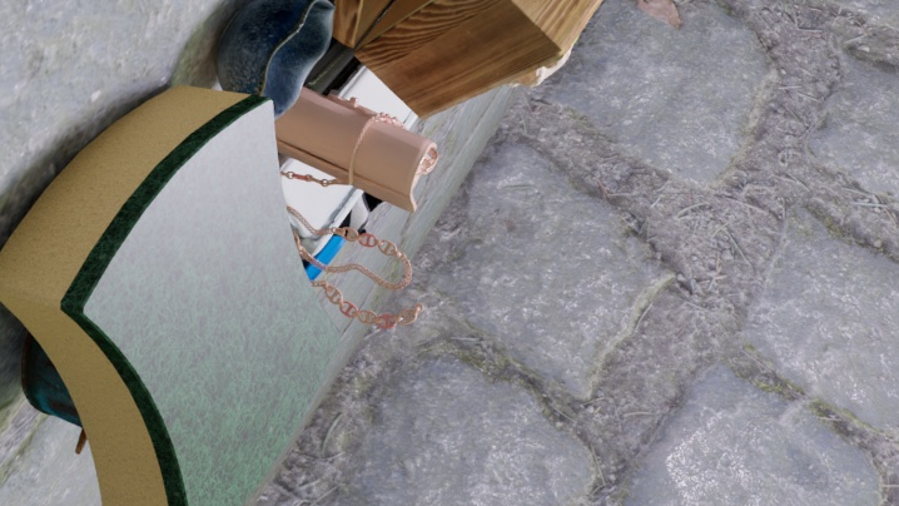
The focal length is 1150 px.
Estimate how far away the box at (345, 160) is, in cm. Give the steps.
Edges: (287, 203), (433, 142)
Real span ≈ 15.5 cm
Span in the image = √((433 - 287)² + (203 - 142)²) = 158 px
Distance from the camera = focal length · real span / span in the image = 1150 · 15.5 / 158 = 112.8 cm
